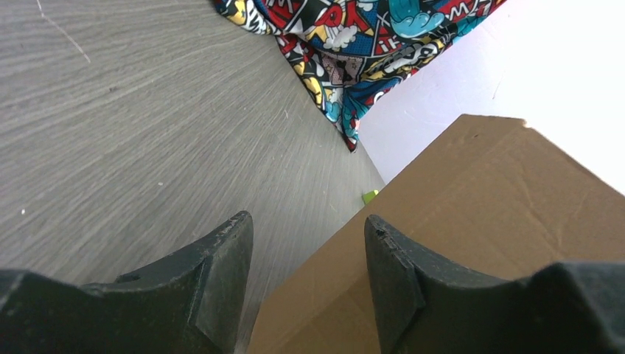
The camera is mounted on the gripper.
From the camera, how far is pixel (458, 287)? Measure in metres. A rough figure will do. Close to 0.06 metres.
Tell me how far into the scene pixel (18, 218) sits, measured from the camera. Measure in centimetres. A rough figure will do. Looks like 12 centimetres.
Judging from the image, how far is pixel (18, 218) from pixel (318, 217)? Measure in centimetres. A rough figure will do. It's about 27 centimetres.
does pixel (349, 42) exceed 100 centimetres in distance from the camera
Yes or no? no
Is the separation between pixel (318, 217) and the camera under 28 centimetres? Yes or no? no
